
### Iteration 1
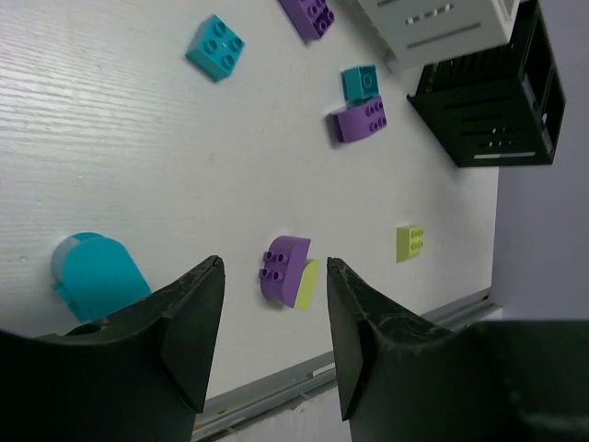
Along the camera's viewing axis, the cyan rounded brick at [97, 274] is 21.1 cm out.
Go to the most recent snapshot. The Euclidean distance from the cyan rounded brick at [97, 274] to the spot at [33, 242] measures 4.4 cm.

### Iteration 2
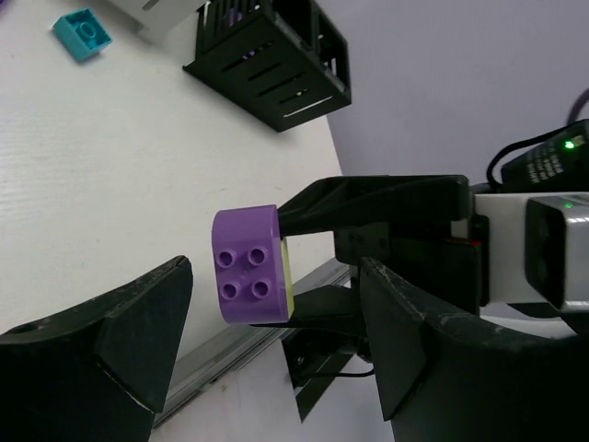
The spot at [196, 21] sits 46.4 cm from the camera.

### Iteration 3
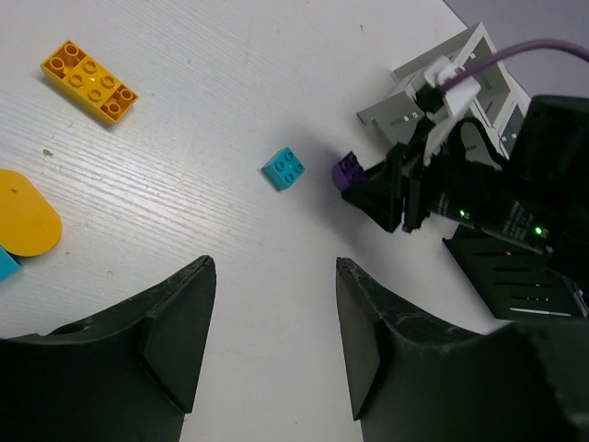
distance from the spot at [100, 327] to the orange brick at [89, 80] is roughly 27.3 cm
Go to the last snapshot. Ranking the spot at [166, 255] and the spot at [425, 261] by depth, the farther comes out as the spot at [425, 261].
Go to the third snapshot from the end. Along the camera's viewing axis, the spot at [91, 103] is 22.9 cm out.
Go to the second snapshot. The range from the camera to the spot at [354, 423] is 60.7 cm.
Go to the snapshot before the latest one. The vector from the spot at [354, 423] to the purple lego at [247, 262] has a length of 54.8 cm.
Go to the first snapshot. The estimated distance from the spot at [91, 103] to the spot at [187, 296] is 18.9 cm.
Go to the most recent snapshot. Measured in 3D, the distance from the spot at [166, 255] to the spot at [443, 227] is 40.6 cm.
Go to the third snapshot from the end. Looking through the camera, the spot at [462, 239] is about 62.2 cm away.
